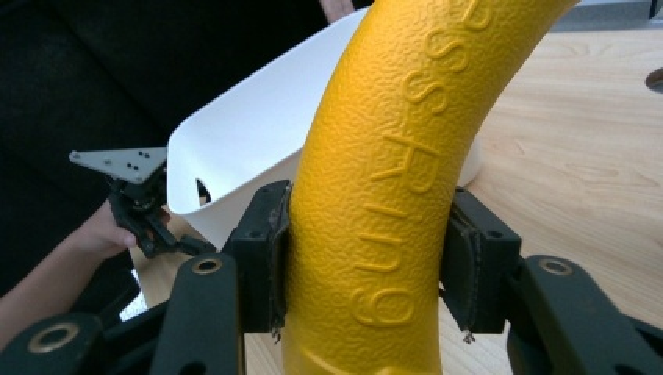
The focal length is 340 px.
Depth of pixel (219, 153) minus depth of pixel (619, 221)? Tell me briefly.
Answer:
Pixel (219, 153) is farther by 142 millimeters.
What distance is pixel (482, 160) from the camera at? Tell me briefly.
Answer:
The camera is 347 millimeters from pixel (482, 160).
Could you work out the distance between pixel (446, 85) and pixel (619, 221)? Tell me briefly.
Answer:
266 millimeters
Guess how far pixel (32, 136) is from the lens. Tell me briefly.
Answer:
Roughly 1021 millimeters.
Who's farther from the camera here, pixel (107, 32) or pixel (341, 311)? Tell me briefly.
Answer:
The farther one is pixel (107, 32).
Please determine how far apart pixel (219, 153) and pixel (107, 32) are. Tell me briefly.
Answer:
About 995 millimeters apart.
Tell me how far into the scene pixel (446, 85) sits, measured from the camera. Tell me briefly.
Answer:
Close to 69 millimeters.
